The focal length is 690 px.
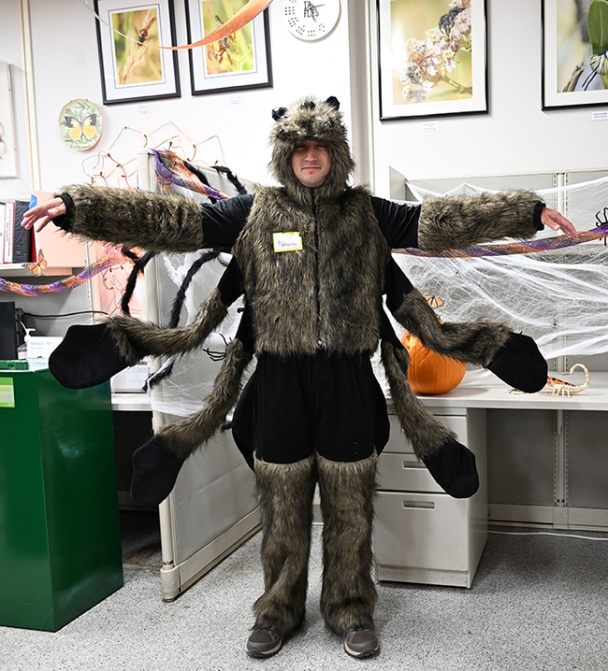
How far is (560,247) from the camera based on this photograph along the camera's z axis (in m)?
2.30

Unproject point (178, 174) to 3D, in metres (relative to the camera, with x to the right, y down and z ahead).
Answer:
(-0.42, -0.54, 2.29)

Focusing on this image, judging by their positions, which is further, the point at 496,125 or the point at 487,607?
the point at 496,125

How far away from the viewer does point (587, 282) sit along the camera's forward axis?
2512 millimetres

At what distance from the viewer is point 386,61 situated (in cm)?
297

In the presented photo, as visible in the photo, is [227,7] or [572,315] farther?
[227,7]

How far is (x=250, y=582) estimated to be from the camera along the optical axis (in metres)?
2.52

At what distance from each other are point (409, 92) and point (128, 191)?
5.22 ft

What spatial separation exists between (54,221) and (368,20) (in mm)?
1891

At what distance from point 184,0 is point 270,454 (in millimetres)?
2264

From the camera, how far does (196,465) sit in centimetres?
259

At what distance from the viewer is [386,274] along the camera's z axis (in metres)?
2.04

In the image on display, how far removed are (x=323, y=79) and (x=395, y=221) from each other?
4.16ft

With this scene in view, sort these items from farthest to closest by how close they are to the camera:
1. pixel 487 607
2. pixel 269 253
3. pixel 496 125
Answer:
pixel 496 125 > pixel 487 607 > pixel 269 253

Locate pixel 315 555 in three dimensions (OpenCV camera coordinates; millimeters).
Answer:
(46, 870, 2713)

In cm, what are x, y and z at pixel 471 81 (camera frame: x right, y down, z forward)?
(71, -107, 289)

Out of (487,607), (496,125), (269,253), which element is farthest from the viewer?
(496,125)

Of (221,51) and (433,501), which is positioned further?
(221,51)

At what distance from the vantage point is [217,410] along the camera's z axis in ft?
6.75

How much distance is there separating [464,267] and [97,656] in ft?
5.93

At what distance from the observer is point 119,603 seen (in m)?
2.40

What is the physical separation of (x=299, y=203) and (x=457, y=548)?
128 cm

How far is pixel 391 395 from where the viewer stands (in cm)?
209
